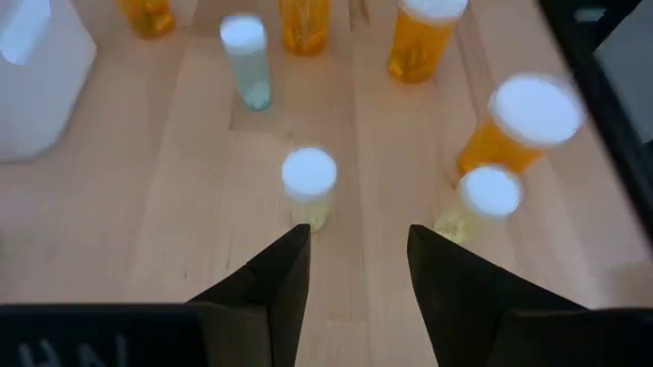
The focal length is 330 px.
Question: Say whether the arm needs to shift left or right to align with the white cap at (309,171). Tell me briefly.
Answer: Going by the photo, left.

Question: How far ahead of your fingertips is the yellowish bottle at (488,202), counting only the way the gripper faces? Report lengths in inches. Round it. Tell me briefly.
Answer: 2 inches in the pointing direction.

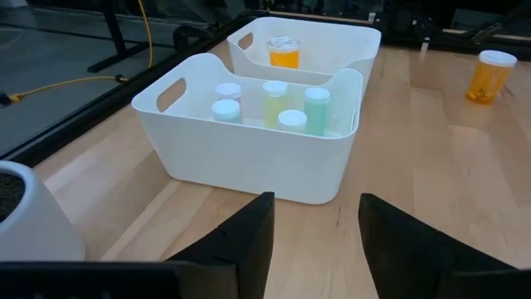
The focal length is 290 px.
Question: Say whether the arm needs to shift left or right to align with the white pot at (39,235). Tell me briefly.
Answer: Going by the photo, left.

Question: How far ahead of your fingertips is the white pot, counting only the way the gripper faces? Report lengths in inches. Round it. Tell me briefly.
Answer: 2 inches in the pointing direction.

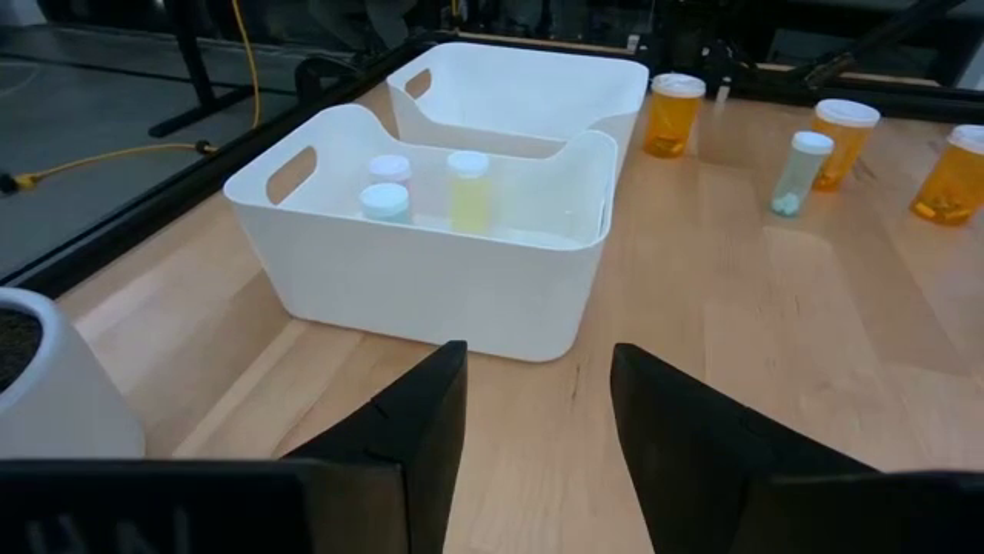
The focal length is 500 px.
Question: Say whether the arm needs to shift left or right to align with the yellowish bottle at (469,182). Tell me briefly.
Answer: Going by the photo, left.

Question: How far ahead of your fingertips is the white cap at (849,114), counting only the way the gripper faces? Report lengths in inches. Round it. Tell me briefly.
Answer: 13 inches in the pointing direction.

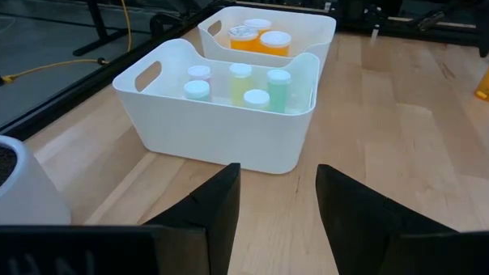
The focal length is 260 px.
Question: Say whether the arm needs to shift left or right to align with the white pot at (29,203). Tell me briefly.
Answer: Going by the photo, left.

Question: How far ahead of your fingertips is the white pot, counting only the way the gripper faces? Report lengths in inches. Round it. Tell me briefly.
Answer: 2 inches in the pointing direction.

